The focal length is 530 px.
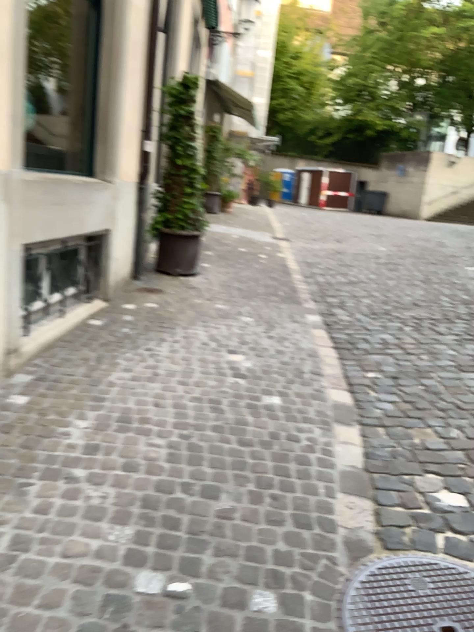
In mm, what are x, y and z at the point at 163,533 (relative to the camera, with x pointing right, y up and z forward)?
(-288, -839, 2031)

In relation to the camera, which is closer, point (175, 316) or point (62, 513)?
point (62, 513)

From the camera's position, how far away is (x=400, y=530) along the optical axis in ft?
7.28

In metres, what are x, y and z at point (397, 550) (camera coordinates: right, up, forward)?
(0.63, -0.94, 2.11)

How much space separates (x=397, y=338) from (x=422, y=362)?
58cm

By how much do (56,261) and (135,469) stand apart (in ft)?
6.83

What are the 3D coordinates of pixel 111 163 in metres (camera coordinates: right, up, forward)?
(-1.07, 1.27, 4.47)

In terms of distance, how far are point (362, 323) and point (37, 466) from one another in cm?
340

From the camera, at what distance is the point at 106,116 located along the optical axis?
14.2 ft

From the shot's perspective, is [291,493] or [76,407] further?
[76,407]

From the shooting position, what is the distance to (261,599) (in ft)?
5.86

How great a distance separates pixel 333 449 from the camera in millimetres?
2777

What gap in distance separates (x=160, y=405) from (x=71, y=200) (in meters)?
1.61

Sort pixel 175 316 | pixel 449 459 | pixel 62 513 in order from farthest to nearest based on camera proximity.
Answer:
pixel 175 316 → pixel 449 459 → pixel 62 513

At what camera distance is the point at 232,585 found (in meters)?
1.83

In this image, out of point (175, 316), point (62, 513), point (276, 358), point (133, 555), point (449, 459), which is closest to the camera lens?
point (133, 555)

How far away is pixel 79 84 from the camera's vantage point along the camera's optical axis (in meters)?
4.44

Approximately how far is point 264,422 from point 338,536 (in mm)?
908

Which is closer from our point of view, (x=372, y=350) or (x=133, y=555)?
(x=133, y=555)

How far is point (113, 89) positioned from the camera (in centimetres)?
427

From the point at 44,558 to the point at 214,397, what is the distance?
1.48m

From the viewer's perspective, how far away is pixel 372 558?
6.74ft

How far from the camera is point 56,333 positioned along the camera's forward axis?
12.5ft
